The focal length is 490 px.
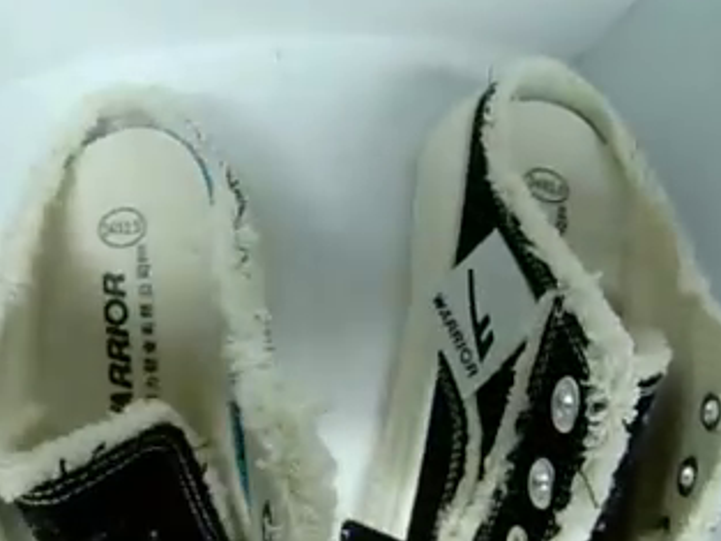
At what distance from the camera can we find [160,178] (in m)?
0.13

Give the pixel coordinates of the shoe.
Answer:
(123,459)

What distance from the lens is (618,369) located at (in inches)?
3.25

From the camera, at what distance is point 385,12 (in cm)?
18.7

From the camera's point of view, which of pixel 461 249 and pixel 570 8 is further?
pixel 570 8

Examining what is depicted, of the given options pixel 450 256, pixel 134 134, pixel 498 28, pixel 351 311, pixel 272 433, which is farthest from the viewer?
pixel 498 28

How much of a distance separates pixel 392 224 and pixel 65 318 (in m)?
0.12

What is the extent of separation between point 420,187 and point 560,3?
0.11 metres

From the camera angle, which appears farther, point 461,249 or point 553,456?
point 461,249

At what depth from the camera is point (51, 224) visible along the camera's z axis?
0.400 ft

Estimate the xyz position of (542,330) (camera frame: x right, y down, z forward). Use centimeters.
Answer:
(4.3, 1.2, 10.8)

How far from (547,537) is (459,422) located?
0.156 feet

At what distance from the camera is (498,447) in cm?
11.4

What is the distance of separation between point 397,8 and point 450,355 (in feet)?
0.47

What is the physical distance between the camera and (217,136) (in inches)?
7.02

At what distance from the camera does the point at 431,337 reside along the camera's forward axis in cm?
15.2

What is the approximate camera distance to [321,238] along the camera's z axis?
177mm

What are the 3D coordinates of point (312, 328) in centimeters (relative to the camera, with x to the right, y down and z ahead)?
(-1.7, 2.0, 17.0)
